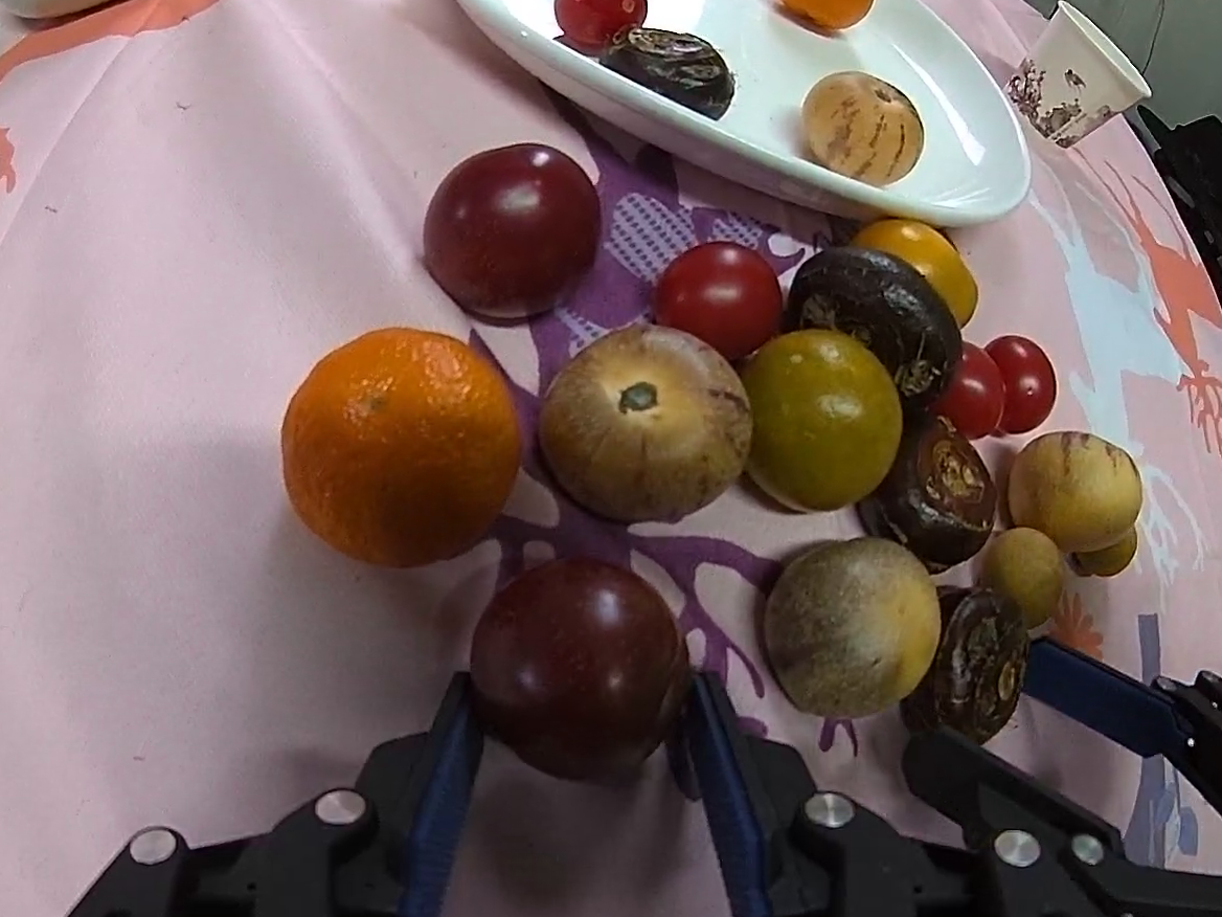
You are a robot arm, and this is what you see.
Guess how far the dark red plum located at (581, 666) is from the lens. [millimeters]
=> 96mm
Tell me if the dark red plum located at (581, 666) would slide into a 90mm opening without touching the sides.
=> Yes
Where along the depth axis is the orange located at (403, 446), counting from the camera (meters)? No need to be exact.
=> 0.10m
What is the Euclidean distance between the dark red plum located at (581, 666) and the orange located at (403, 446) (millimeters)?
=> 46mm
